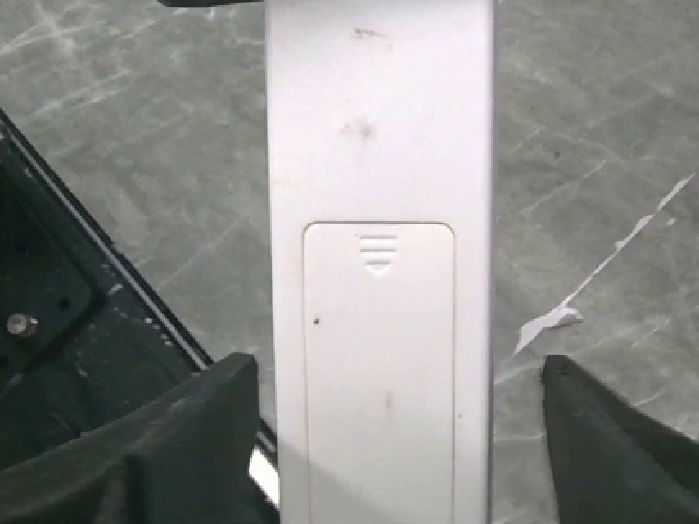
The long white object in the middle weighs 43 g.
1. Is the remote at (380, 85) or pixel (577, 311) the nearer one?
The remote at (380, 85).
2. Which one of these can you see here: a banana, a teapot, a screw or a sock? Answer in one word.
screw
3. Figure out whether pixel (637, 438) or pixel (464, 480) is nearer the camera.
Pixel (637, 438).
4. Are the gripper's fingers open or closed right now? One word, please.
open
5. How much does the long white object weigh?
43 g
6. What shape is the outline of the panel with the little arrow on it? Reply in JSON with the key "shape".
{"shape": "rounded rectangle"}
